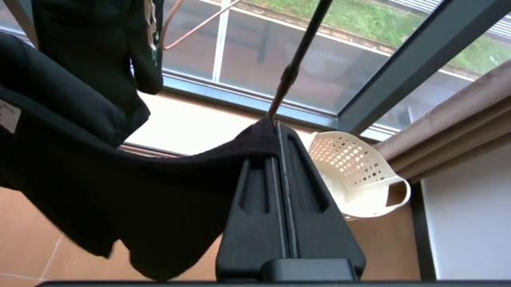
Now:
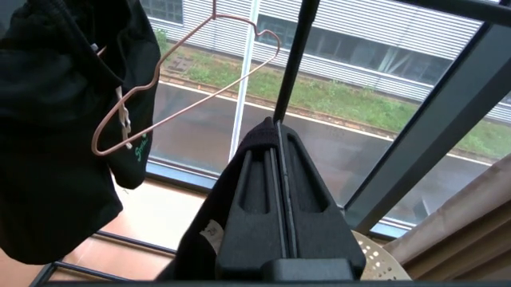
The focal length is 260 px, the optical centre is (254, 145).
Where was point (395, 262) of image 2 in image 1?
[382, 159]
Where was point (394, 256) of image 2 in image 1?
[381, 154]
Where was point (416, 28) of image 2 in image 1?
out of view
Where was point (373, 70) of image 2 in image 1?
out of view
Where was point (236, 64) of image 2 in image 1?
out of view
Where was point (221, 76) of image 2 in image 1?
out of view
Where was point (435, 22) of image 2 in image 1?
out of view
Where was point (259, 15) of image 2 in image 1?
out of view
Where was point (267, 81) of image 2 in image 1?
out of view
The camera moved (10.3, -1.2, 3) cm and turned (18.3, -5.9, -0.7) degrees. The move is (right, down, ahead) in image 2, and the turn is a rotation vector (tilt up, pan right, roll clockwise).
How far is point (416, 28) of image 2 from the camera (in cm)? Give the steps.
Match in image 1: out of view, so can't triangulate
Estimated depth ≈ 50.7 cm
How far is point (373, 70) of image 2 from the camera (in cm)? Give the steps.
Match in image 1: out of view, so can't triangulate
Estimated depth ≈ 58.0 cm
